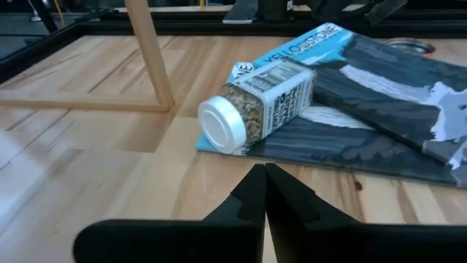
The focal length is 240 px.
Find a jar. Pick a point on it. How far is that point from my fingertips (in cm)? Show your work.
Where the fingertips would meet: pixel (257, 175), depth ≈ 11.0 cm
Jar: pixel (265, 98), depth ≈ 17.9 cm
Forward = object depth - fingertip depth = 17.9 - 11.0 = 6.9 cm
Right of the fingertips ≈ 1.2 cm
Down from the fingertips ≈ -4.6 cm
Straight-line distance = sqrt(forward^2 + right^2 + down^2) = sqrt(6.9^2 + 1.2^2 + (-4.6)^2) = 8.4 cm
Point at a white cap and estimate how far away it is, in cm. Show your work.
Position in the image: (220, 117)
Opposite edges: (206, 100), (237, 147)
Size in pixels = sqrt((237 - 206)^2 + (147 - 100)^2) = 56 px
Real size ≈ 4.1 cm
Distance = focal length * real size / size in pixels = 240 * 4.1 / 56 = 17.6 cm
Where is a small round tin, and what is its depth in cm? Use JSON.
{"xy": [420, 47], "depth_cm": 31.3}
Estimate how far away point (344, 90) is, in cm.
23.6
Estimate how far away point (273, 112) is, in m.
0.19
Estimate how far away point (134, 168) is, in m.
0.20
